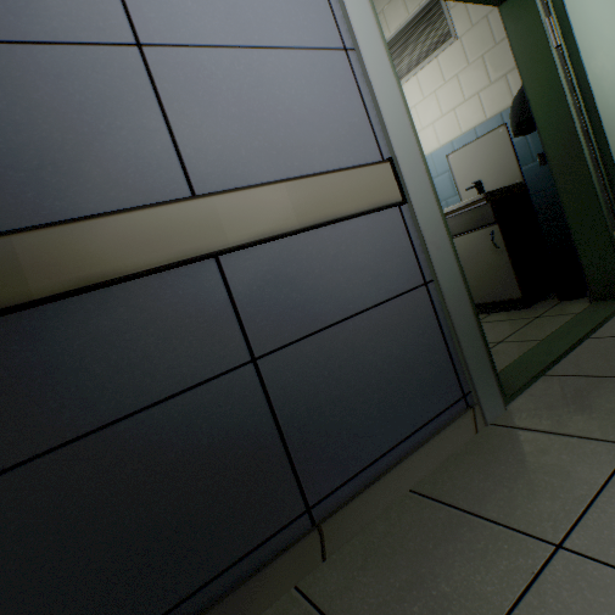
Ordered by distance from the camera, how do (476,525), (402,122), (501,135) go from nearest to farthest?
(476,525)
(402,122)
(501,135)

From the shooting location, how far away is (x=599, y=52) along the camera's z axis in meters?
2.52

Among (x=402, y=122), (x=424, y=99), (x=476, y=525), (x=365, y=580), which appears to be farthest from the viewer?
(x=424, y=99)

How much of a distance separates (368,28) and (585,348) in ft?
6.08

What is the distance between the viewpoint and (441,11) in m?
3.48

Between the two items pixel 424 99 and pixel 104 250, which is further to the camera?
pixel 424 99

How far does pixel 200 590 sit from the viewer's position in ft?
3.32

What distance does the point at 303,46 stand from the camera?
4.67 feet

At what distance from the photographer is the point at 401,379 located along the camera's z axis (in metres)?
1.47

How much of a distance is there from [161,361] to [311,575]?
763mm

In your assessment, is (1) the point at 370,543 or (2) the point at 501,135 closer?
(1) the point at 370,543

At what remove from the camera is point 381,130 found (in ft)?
5.20

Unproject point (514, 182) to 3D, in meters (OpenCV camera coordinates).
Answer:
(1.79, -1.09, 3.47)

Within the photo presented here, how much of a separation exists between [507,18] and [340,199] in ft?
7.36

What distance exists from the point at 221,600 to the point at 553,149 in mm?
3009

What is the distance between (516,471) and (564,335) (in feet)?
4.26

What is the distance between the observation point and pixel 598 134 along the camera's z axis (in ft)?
8.11

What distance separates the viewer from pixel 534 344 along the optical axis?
7.87 ft

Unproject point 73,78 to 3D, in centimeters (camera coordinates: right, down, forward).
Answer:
(-62, -61, 99)

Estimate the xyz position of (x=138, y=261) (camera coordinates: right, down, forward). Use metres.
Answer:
(-0.44, -0.12, 0.98)

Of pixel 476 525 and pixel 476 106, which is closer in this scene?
pixel 476 525

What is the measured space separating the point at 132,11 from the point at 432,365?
5.11ft

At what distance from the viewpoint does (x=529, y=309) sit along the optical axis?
317 centimetres
